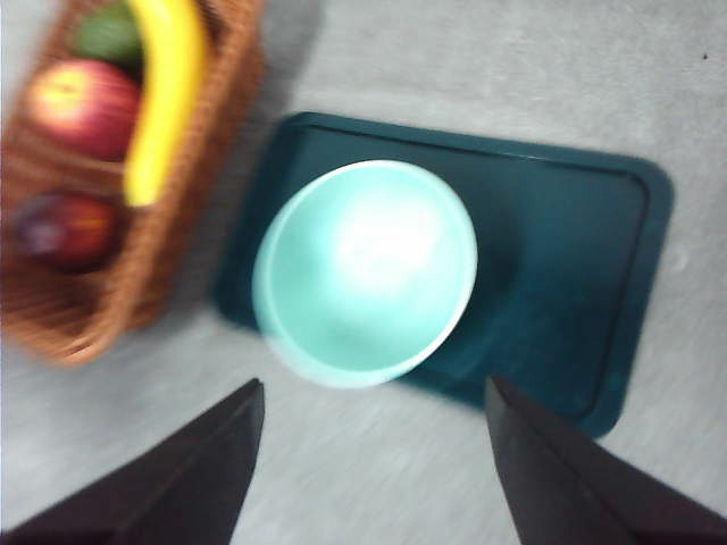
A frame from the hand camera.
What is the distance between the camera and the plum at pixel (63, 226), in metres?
~0.347 metres.

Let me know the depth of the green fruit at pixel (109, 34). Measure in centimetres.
~38.1 centimetres.

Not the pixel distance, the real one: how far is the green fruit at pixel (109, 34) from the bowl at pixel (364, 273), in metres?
~0.264 metres.

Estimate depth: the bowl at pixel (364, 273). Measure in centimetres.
~33.2 centimetres.

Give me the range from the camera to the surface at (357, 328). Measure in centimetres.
~31.1 centimetres.

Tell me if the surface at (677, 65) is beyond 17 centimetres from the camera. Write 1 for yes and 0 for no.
1

